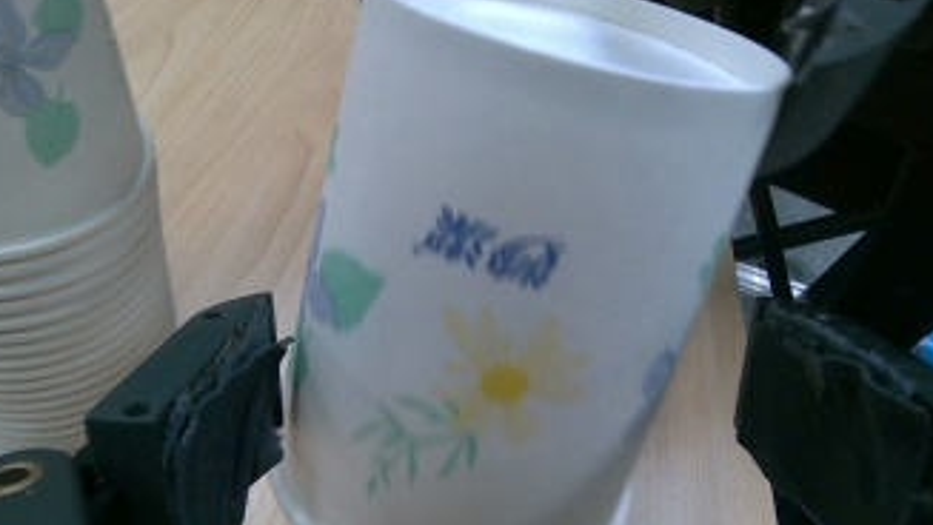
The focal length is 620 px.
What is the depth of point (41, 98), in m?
0.117
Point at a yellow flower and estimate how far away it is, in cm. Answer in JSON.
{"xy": [509, 372], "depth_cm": 8.9}
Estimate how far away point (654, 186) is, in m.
0.077
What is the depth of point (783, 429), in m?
0.092
